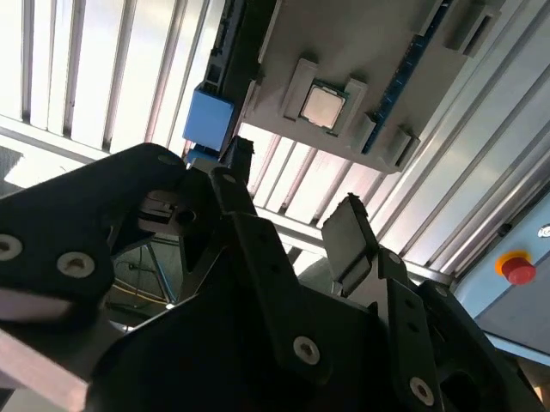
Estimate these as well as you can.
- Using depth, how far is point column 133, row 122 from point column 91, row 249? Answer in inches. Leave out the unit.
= 12.1
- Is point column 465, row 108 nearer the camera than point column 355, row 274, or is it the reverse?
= point column 355, row 274
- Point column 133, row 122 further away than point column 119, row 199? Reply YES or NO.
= YES
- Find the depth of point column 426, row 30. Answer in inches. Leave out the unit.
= 10.6
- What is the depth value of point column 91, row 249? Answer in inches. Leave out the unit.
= 2.6
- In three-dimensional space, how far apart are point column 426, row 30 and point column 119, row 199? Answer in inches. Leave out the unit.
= 11.1
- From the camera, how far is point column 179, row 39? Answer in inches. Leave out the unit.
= 11.8
